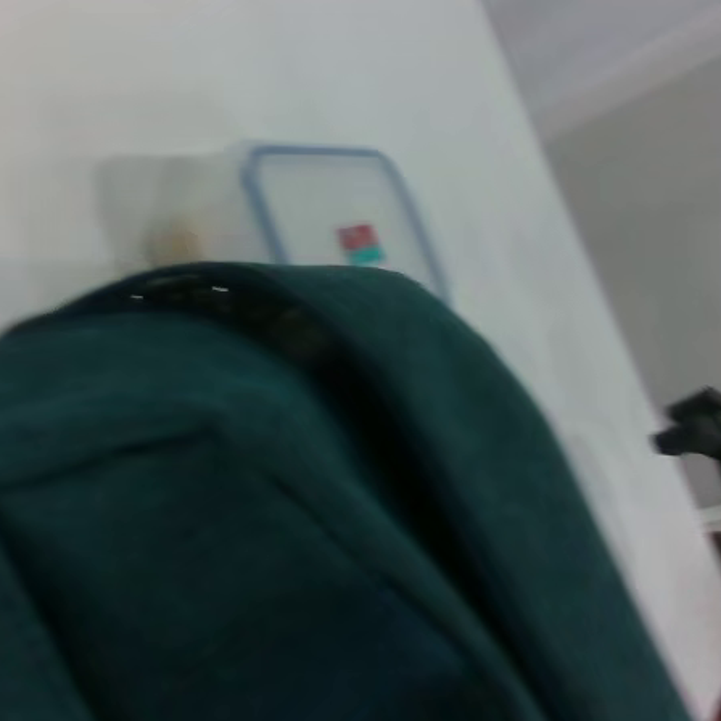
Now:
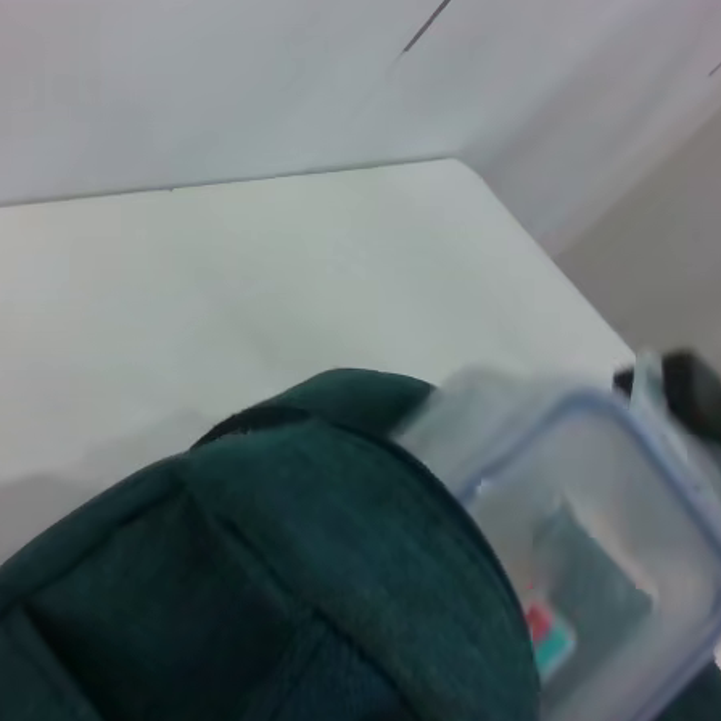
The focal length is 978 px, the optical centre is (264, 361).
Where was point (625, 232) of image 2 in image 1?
[600, 147]
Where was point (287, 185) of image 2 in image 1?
out of view
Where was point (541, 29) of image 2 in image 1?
out of view
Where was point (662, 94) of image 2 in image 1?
[684, 2]
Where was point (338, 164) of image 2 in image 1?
out of view
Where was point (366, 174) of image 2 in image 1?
out of view
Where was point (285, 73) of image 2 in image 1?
out of view
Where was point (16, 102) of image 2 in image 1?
out of view
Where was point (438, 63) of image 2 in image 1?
out of view
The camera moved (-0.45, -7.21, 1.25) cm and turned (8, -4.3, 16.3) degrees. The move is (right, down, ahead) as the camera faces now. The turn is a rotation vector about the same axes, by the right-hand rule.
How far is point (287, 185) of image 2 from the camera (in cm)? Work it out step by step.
Match in image 1: out of view, so can't triangulate
Depth by eye ~ 62.6 cm
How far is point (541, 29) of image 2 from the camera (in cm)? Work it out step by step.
Match in image 1: out of view, so can't triangulate
Depth by eye ~ 69.0 cm
